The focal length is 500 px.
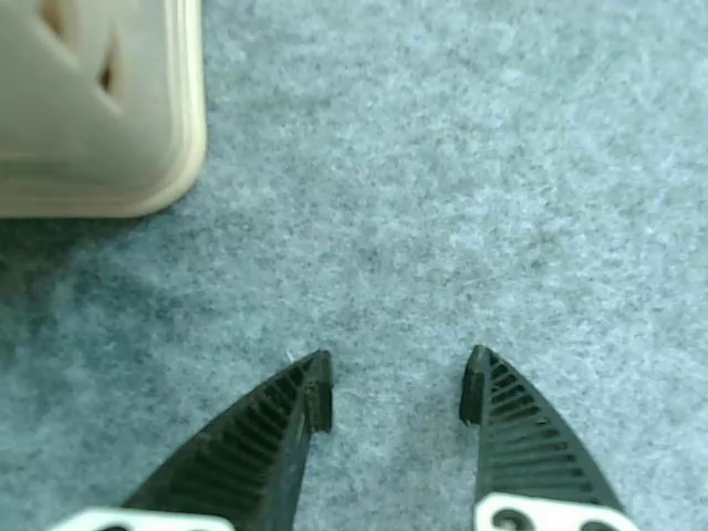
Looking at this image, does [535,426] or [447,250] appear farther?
[447,250]

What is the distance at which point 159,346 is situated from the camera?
127 millimetres

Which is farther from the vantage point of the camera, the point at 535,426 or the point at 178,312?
the point at 178,312

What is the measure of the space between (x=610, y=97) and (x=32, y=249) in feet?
0.54

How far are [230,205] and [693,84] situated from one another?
13.6 cm

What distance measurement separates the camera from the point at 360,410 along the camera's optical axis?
0.13 metres

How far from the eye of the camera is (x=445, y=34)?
0.14 meters

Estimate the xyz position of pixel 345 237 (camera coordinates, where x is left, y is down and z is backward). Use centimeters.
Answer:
(0.7, -0.8, -13.5)

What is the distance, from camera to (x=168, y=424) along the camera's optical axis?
12.4 cm

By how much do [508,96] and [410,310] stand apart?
0.07 meters

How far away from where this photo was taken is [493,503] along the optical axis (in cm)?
7.3

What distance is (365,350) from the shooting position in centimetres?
13.4

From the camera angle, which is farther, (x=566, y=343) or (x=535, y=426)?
(x=566, y=343)

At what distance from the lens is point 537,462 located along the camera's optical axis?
0.08 m

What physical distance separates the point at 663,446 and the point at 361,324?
0.300ft

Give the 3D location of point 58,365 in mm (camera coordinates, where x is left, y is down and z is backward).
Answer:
(78, 25, -125)

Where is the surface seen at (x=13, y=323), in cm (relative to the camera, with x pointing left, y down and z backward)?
(9.3, 1.5, -13.0)

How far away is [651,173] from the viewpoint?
142 mm

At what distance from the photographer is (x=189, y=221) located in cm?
13.3

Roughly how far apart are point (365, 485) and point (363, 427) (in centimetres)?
1.6
